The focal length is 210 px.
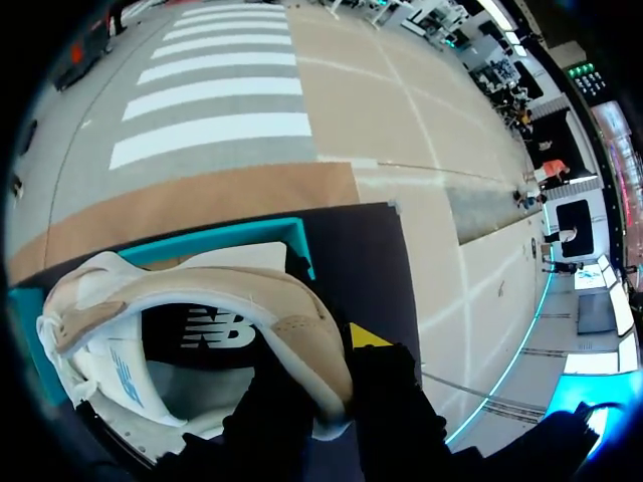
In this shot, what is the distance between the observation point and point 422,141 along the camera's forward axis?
186.1cm

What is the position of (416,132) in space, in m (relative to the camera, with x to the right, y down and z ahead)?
(0.834, -1.189, 1.843)

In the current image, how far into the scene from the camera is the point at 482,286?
6.821 feet

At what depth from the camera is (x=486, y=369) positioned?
6.974 ft

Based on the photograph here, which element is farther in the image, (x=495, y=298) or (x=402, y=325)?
(x=495, y=298)

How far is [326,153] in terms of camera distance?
1374 mm

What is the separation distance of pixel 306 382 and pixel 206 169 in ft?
4.31

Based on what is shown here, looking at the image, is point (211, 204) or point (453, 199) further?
point (453, 199)

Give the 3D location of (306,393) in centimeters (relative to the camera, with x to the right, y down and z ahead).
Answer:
(-1.0, 5.2, 6.2)

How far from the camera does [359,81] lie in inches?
64.00

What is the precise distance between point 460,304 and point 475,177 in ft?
5.66

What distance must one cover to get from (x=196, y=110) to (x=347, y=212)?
139.2 centimetres

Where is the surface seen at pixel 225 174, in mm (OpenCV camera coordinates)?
(-600, -398, 997)

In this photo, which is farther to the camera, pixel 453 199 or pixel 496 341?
pixel 496 341

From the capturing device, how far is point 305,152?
4.270ft

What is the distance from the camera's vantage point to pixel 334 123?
1.43 meters

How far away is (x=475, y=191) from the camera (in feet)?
7.38

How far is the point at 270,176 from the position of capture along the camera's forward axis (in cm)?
111.2

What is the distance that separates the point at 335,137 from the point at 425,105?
1.60m

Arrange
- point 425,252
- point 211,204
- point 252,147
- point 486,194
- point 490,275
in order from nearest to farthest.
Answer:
point 211,204 < point 252,147 < point 425,252 < point 490,275 < point 486,194

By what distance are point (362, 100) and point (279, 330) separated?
206.4 centimetres

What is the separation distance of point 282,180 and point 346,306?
2.999 ft

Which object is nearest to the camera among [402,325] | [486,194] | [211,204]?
[402,325]
